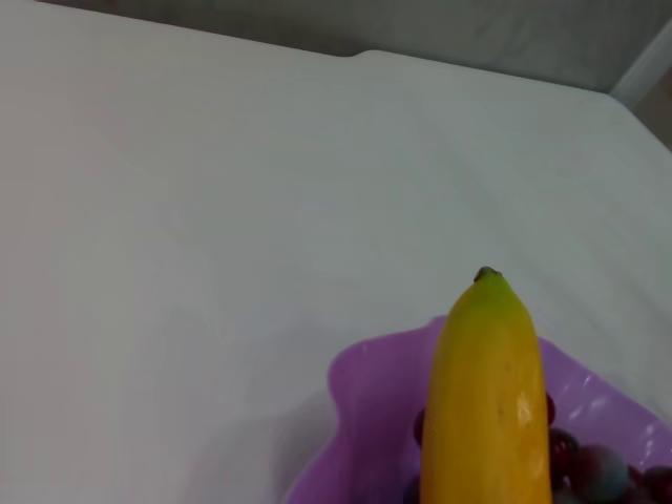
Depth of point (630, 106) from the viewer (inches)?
Point (630, 106) sits about 31.4 in away.
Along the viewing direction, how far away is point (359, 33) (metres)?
Maybe 0.566 m.
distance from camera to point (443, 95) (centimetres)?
I'd say 57.4 cm.
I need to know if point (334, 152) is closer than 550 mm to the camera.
Yes
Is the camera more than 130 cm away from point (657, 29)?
No
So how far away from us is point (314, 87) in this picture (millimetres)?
About 479 mm from the camera.
